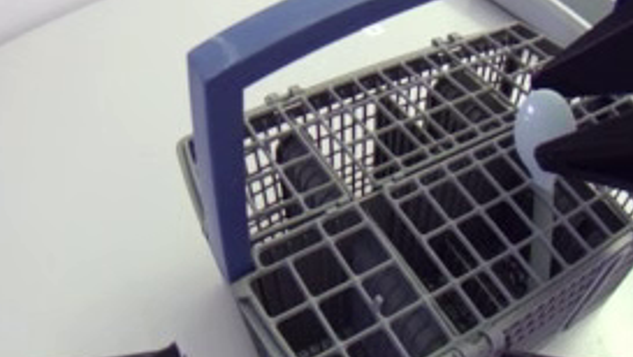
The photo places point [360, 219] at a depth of 8.0 inches.
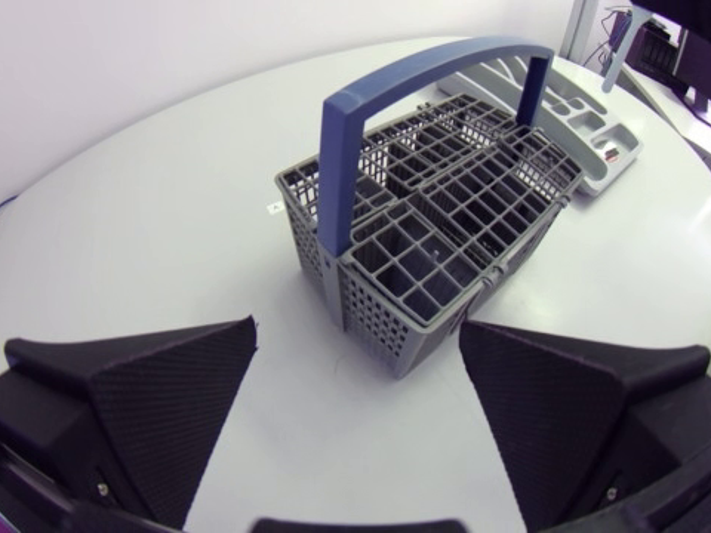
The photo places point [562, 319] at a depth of 11.4 inches.
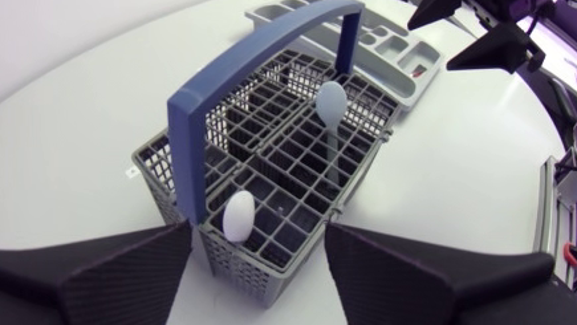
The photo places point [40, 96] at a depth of 16.0 inches.
